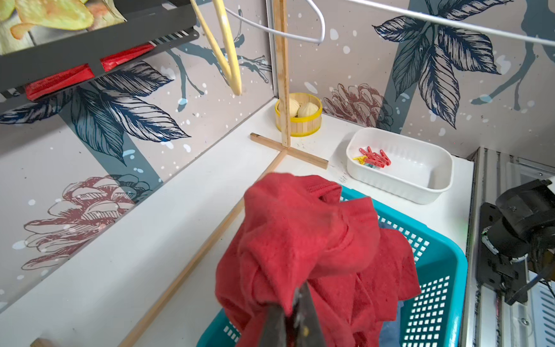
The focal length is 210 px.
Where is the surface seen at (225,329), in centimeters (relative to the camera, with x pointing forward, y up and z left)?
(30.1, -20.0, 7.0)

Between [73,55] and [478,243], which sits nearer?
[73,55]

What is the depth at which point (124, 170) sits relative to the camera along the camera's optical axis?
0.568 metres

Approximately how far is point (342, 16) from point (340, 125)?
1.005ft

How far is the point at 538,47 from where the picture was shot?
0.443 meters

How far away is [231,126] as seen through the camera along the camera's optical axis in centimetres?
80.8

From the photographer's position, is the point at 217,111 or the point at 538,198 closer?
the point at 538,198

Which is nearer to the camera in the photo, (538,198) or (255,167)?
(538,198)

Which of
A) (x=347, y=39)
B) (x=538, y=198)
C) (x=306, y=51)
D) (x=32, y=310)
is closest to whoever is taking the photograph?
(x=538, y=198)

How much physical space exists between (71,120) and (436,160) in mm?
853

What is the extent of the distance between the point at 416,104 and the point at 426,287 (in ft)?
1.712

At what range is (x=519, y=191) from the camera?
0.355 m

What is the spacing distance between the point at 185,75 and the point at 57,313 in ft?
1.844

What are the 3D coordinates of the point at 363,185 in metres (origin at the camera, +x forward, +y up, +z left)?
(0.559, -0.029, -0.228)

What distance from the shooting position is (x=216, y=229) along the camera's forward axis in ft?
1.645

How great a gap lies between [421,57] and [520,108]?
0.886ft

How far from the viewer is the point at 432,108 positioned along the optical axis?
635 mm

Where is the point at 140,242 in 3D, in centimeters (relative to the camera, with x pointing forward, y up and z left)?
(50.4, -14.5, 30.9)

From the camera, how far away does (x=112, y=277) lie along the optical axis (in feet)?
1.497

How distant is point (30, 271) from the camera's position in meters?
0.479

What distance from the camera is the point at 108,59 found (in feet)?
1.094

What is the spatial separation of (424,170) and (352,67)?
0.382 m

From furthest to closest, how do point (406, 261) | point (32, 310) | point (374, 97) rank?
1. point (374, 97)
2. point (32, 310)
3. point (406, 261)
